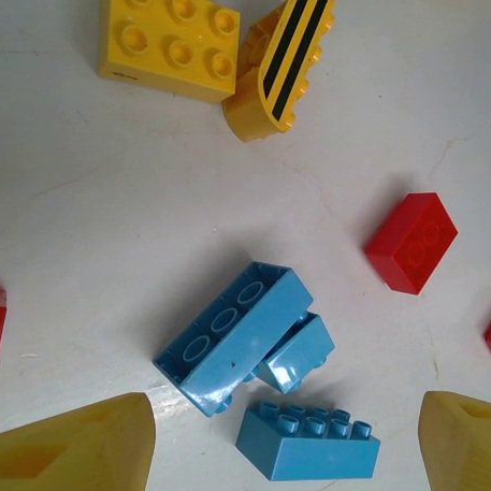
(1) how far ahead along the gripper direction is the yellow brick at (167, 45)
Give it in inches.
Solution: Roughly 3.8 in ahead of the tips.
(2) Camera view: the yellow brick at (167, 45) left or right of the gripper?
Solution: Easy: left.
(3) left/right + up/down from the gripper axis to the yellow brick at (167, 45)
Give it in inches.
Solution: To center the yellow brick at (167, 45) on the tool axis, the gripper moves 1.6 in left and 3.0 in up.
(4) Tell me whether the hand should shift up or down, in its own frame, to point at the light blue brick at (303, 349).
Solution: In the tool frame, pointing straight at the light blue brick at (303, 349) requires the gripper to move down.
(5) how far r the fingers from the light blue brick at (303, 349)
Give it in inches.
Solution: The light blue brick at (303, 349) is 3.4 in away.
